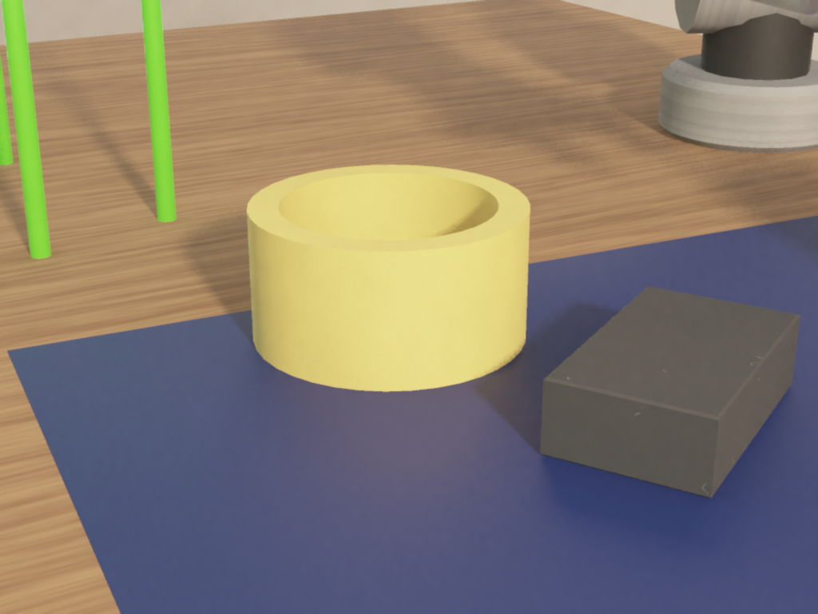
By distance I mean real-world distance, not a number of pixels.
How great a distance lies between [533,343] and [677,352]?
7.9 cm

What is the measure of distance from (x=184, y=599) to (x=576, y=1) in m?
3.133

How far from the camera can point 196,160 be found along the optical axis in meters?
0.685

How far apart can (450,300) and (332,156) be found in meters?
0.284

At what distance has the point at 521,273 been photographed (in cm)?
44.6

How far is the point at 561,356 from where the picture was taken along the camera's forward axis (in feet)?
1.493

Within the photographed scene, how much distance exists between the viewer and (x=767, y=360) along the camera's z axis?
15.52 inches

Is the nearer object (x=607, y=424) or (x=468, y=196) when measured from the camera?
(x=607, y=424)

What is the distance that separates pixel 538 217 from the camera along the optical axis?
0.597m

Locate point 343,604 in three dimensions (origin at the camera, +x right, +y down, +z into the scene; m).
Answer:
(-0.016, 0.072, 0.320)

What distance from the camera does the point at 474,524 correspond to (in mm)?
354

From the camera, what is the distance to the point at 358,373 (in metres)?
0.428

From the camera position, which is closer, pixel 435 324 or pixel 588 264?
pixel 435 324

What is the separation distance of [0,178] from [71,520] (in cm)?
34.0

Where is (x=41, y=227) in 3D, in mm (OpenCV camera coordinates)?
(-151, -33, 544)

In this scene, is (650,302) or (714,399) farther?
(650,302)

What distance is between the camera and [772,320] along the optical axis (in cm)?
41.8
